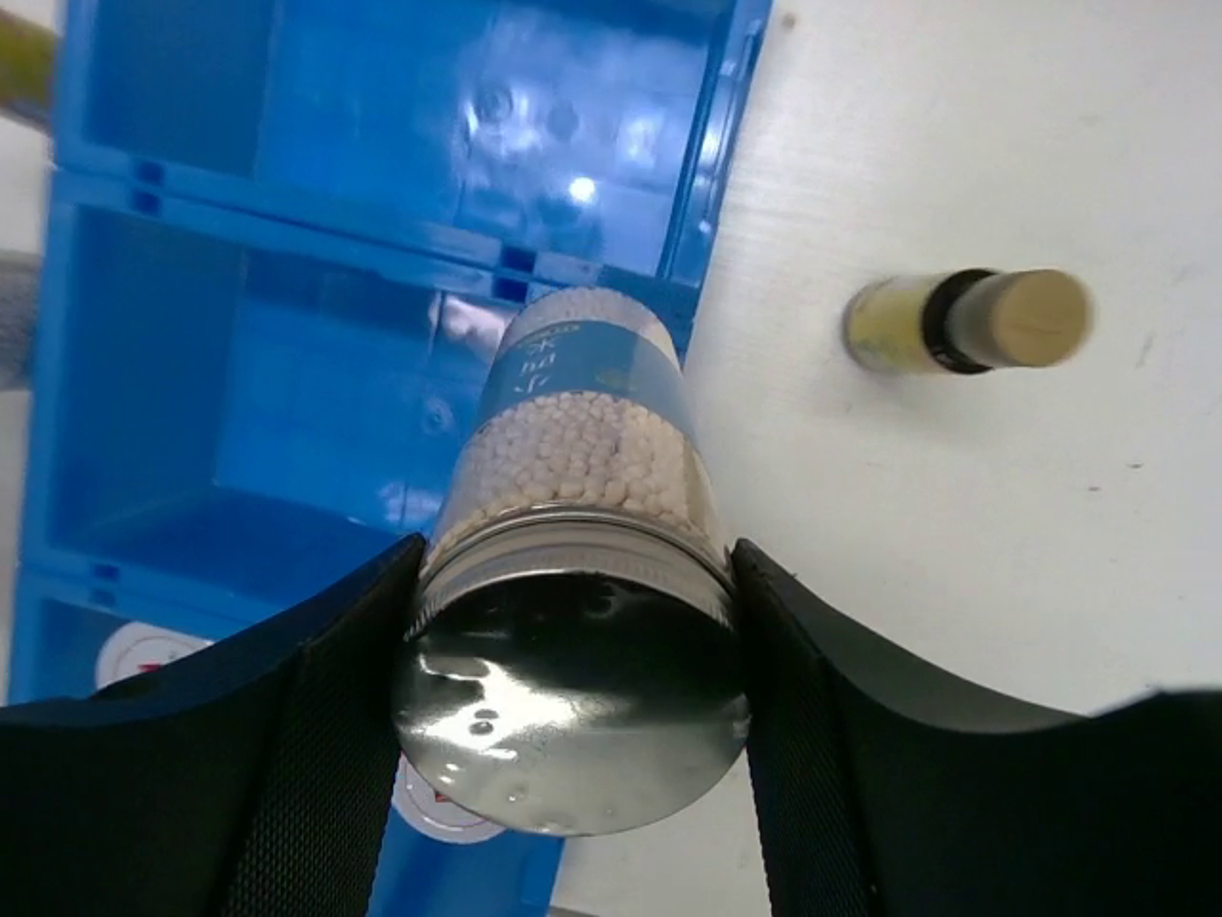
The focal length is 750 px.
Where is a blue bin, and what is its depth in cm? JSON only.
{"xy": [455, 128], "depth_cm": 35.1}
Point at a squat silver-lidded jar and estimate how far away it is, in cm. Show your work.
Pixel: (569, 702)
Edge pixels: (423, 583), (724, 543)
Apparent size = √((724 - 423)² + (583 - 543)²) = 304 px
Actual size ≈ 4.7 cm
Depth = focal length · actual size / apparent size = 750 · 4.7 / 304 = 11.6 cm
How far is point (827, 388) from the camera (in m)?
0.366
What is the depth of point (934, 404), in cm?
36.3
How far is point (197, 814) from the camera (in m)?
0.066
